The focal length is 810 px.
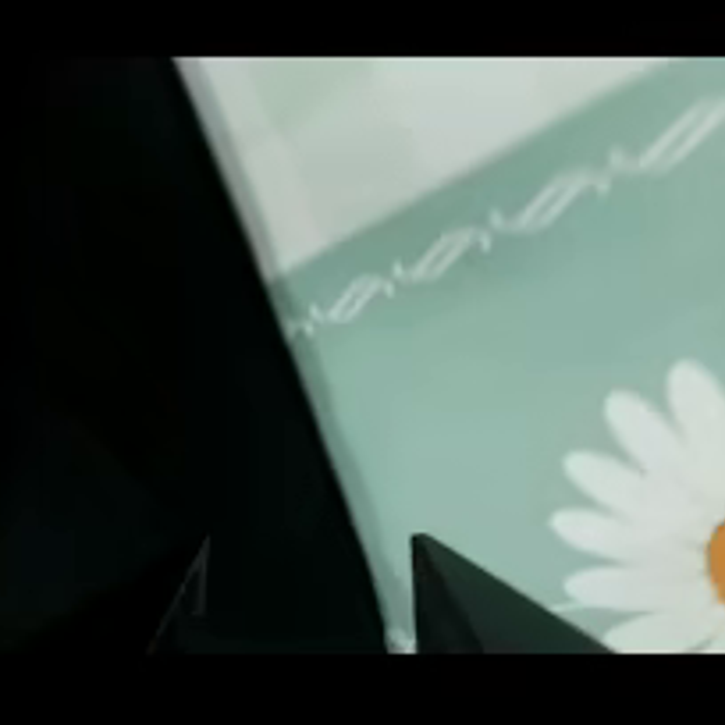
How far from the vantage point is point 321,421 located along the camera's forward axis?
293mm

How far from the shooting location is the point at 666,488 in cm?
23.7

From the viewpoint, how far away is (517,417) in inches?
10.06

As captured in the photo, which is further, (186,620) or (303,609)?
(303,609)

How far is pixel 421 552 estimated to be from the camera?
18.2 centimetres

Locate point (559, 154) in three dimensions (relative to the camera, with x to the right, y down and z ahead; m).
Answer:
(0.053, -0.056, 0.229)

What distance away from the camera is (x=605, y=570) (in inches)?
9.95

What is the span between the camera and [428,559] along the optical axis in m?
0.177

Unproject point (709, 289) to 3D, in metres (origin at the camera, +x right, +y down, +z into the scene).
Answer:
(0.089, -0.019, 0.219)

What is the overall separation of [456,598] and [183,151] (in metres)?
0.183

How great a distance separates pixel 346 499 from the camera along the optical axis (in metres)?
0.297

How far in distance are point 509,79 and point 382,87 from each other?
40 mm

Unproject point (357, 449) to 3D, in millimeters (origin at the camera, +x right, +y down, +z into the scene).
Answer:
(-2, 31, 290)

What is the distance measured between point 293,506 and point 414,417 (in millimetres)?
58

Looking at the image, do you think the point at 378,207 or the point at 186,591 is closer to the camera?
the point at 186,591

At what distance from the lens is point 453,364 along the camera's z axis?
262 millimetres

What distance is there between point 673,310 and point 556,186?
0.151ft

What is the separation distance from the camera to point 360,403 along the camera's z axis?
285mm

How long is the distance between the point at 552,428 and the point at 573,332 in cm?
3.1

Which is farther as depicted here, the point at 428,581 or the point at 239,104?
the point at 239,104

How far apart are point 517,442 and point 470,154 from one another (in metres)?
0.088
